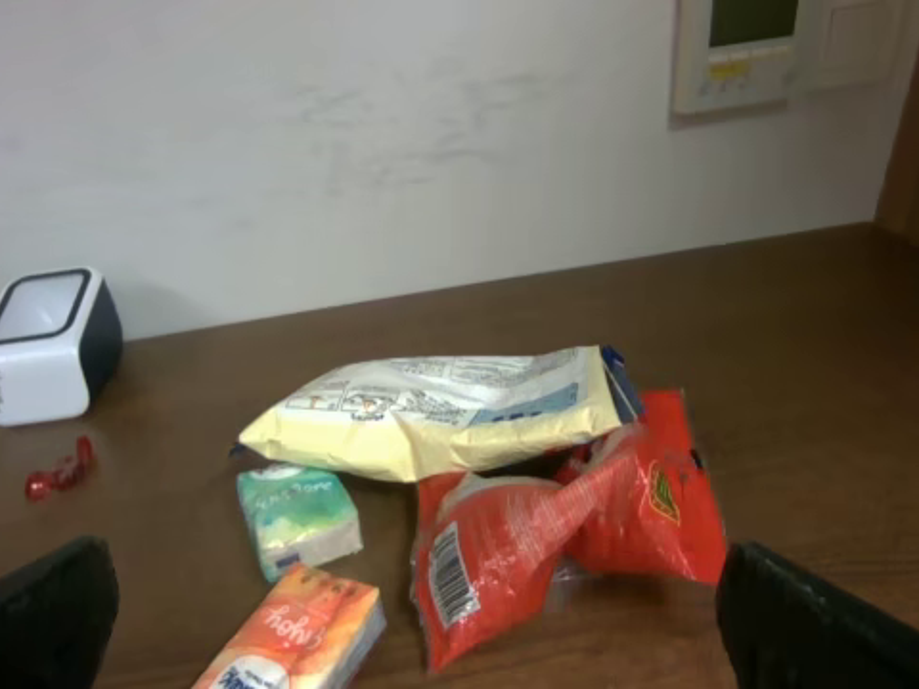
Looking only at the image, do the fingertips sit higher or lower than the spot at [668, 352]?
Lower.
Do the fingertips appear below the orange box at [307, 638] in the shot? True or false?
False.
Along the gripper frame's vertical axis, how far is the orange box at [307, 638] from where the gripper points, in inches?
5.9 inches down.
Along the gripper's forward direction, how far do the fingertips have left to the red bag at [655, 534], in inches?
5.0 inches.
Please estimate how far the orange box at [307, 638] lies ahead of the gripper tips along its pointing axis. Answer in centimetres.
11.2 centimetres.
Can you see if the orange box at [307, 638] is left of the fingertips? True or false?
True.
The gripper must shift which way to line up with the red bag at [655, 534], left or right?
Right.
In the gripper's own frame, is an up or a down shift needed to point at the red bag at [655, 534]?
Down.
